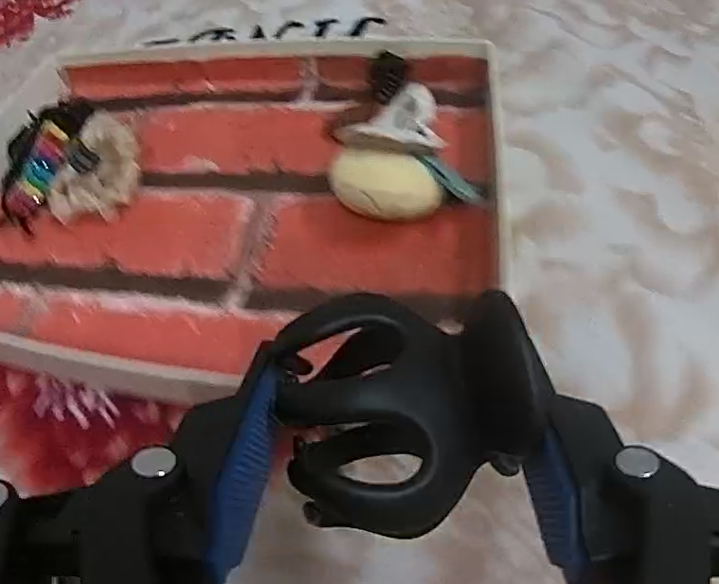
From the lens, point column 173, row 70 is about 0.379 m away.
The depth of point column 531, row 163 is 0.303 m.
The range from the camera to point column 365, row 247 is 0.285 m.
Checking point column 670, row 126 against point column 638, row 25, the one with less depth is point column 670, row 126.
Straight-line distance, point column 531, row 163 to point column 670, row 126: 0.093 m.
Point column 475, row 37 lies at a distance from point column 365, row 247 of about 0.205 m.
